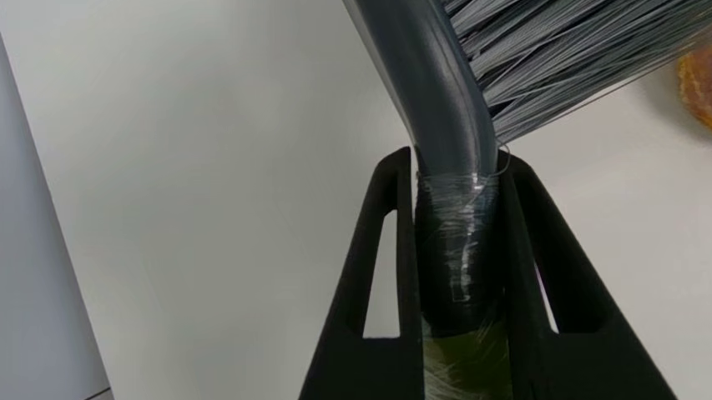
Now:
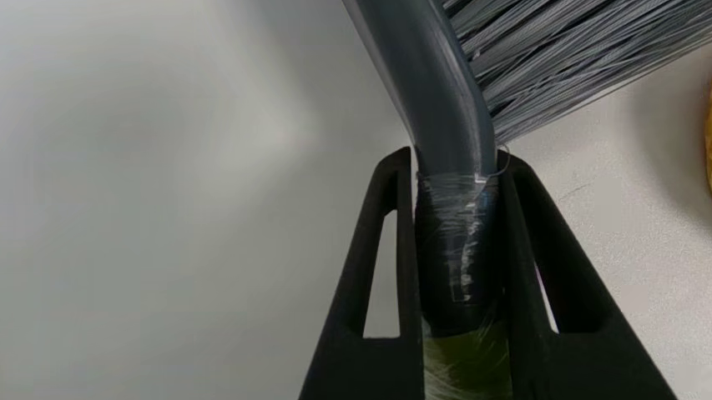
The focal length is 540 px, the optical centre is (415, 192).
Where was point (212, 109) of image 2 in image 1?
[333, 60]
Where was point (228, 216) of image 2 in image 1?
[347, 131]
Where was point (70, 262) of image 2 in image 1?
[250, 164]
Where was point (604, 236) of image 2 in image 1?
[604, 136]
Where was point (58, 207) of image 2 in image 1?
[240, 130]
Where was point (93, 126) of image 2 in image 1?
[259, 75]
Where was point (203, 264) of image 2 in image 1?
[332, 163]
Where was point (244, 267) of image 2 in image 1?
[359, 164]
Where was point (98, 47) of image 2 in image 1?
[258, 22]
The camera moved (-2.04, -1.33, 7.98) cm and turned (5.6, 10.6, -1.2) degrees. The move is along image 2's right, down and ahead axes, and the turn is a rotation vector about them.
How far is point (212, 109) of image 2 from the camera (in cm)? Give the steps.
In image 1: (333, 60)
Lens distortion: small
With the camera's turn undone = (333, 60) rotated by (-5.6, -10.6, 1.2) degrees = (232, 107)
Parallax in x = 232 - 212 = 20 px
Pixels from centre = 232 - 415 = -183 px
Depth = (focal length * move right - pixels from centre * move ahead) / parallax = (540 * (-2.04) - (-183) * 7.98) / 20 = (-1101.6 - (-1460.34)) / 20 = 358.74 / 20 = 17.9 cm
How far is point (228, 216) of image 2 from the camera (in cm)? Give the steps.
In image 1: (347, 131)
Lens distortion: small
With the camera's turn undone = (347, 131) rotated by (-5.6, -10.6, 1.2) degrees = (243, 180)
Parallax in y = 180 - 216 = -36 px
Pixels from centre = 180 - 192 = -12 px
Depth = (focal length * move down - pixels from centre * move ahead) / parallax = (540 * (-1.33) - (-12) * 7.98) / (-36) = (-718.2 - (-95.76)) / (-36) = -622.44 / (-36) = 17.3 cm
